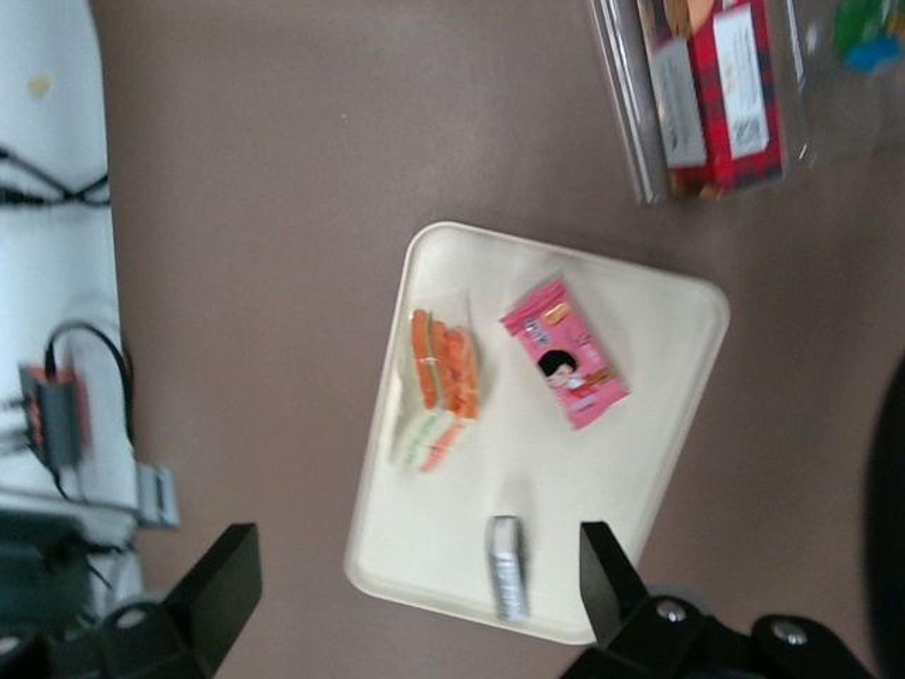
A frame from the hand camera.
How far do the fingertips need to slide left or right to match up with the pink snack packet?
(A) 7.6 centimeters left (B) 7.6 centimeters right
B
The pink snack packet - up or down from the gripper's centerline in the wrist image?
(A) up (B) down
A
